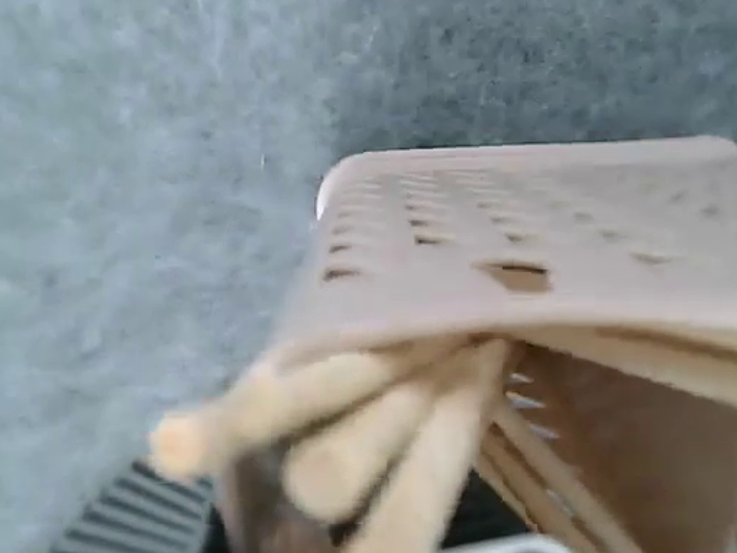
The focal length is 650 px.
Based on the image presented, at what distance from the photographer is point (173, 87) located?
20.4cm

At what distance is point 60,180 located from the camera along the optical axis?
8.26 inches

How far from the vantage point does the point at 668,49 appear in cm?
20.1

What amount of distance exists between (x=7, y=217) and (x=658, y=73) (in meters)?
0.211

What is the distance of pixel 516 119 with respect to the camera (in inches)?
8.09

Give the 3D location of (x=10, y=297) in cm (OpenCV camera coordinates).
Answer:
(-12.1, 0.7, 21.8)

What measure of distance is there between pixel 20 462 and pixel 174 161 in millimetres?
123

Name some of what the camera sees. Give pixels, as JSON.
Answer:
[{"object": "basket wall", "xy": [572, 242]}, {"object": "chopsticks", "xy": [355, 429]}]

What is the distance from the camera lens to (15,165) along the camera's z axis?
0.686ft

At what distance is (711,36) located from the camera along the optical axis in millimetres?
199

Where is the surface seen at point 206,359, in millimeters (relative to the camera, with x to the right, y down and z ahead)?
(-55, 28, 221)

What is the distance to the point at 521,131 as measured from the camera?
20.6cm

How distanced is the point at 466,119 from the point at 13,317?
0.541 ft

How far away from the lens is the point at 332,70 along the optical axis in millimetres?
203

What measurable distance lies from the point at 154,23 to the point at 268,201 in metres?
0.065
